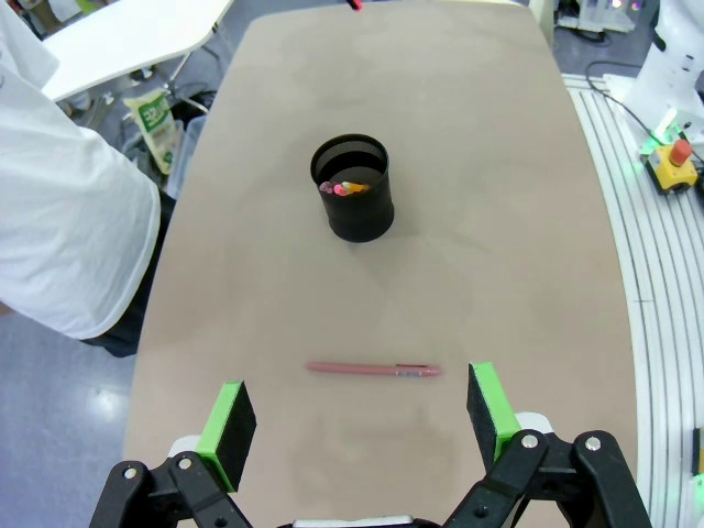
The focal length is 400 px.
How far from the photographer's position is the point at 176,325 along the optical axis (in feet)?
1.542

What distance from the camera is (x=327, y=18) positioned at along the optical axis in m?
0.697

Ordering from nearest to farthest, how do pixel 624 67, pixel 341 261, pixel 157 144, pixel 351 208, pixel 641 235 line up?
pixel 351 208 → pixel 341 261 → pixel 641 235 → pixel 157 144 → pixel 624 67

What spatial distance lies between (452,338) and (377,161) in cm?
20.7

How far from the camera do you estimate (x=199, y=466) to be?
9.1 centimetres

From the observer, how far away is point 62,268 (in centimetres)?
49.3

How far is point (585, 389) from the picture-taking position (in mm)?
368

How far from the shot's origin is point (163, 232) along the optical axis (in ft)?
2.284

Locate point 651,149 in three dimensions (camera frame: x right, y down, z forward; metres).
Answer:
(0.580, -0.245, 0.603)

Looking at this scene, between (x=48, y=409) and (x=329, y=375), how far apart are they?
1.893 metres

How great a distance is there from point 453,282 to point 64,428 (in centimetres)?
191.0

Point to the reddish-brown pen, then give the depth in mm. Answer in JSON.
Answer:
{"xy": [375, 371], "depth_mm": 411}

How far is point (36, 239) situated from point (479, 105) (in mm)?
681

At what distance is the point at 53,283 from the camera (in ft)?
1.612

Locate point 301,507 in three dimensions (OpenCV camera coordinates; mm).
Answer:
(-56, 244, 365)

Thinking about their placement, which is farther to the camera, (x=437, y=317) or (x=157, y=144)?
(x=157, y=144)

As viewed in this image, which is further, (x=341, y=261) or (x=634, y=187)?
(x=634, y=187)

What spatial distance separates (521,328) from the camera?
0.407m
